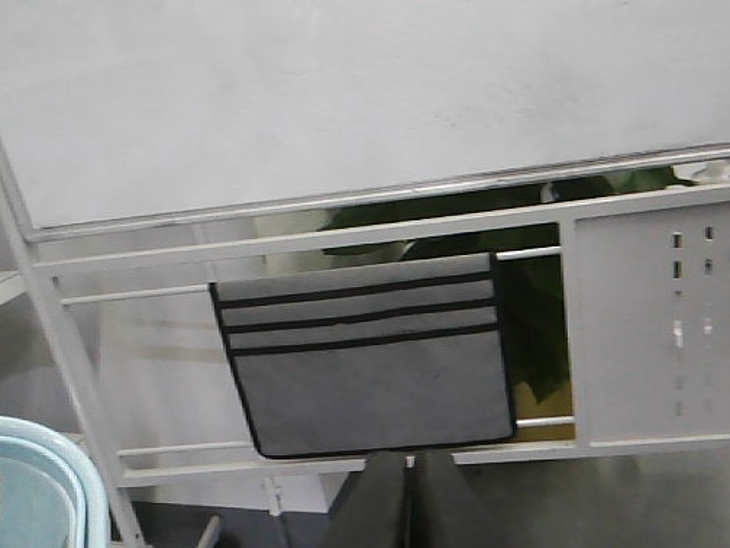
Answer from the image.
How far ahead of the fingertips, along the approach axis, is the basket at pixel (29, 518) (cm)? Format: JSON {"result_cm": 16.8}
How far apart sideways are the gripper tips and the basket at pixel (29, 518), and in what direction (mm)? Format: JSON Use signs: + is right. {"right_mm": -166}
